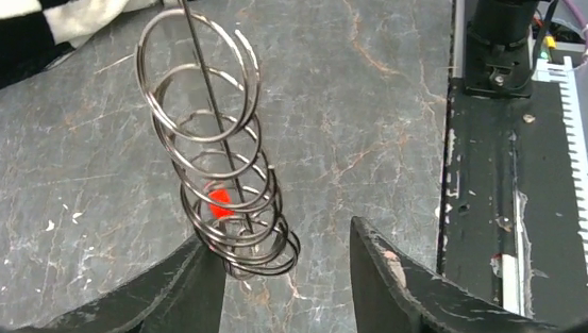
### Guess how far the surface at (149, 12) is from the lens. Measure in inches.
24.3 inches

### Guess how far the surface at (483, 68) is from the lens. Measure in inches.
19.9 inches

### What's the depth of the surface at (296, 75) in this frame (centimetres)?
53.0 centimetres

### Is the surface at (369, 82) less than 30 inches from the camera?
yes

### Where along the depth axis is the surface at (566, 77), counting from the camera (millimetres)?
501 millimetres

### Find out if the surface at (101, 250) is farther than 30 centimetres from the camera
yes

